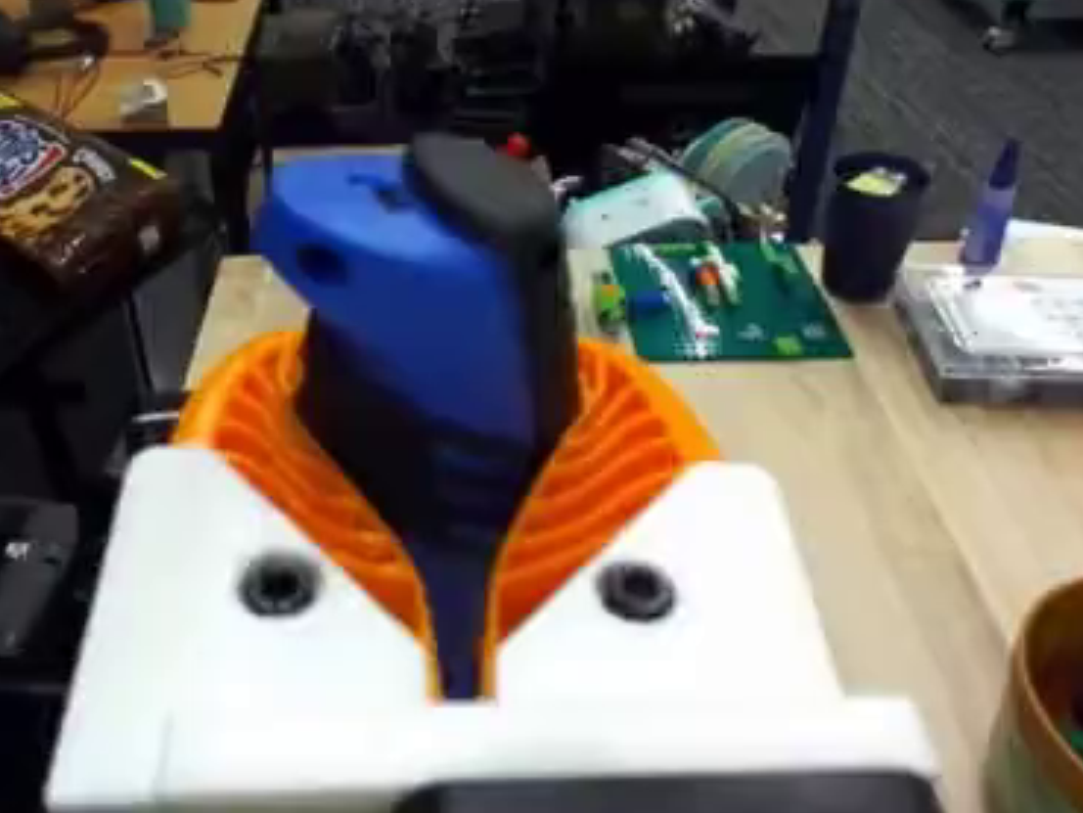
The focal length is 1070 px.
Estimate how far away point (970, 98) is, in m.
3.268
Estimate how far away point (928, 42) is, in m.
3.675
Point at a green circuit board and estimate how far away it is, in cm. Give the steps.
Location: (776, 324)
Edge pixels: (626, 302), (826, 302)
Size in pixels = 826 - 626 = 200 px
Actual size: about 16.4 cm
Depth = focal length * actual size / size in pixels = 1070 * 16.4 / 200 = 87.7 cm
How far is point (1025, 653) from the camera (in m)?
0.481
